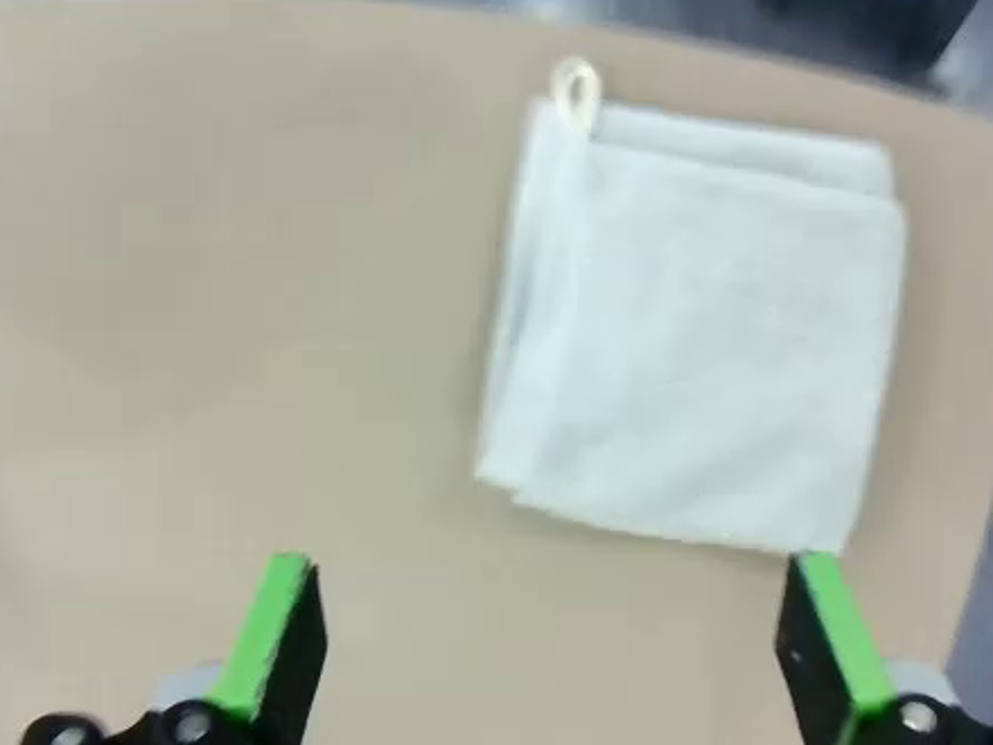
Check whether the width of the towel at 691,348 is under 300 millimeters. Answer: yes
